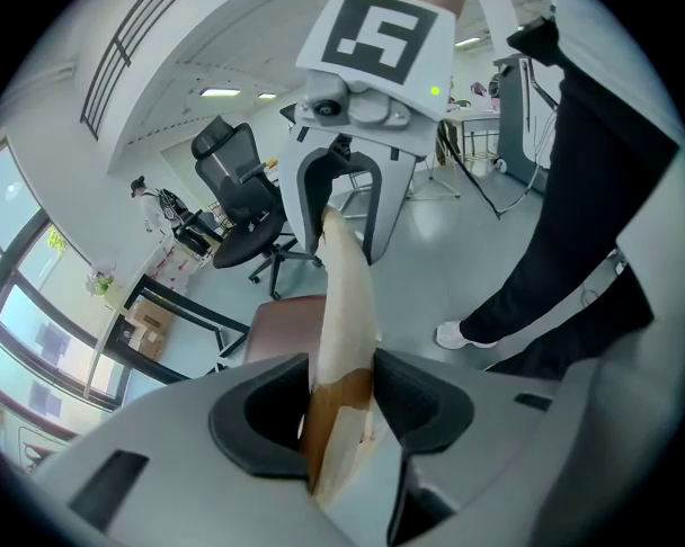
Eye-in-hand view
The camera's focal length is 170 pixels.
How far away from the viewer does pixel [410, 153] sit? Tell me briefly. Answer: The range from the camera to pixel [410, 153] is 10.1cm.
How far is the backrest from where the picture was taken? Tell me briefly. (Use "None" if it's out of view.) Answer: The depth of the backrest is 9.8cm.
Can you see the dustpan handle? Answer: Nope.
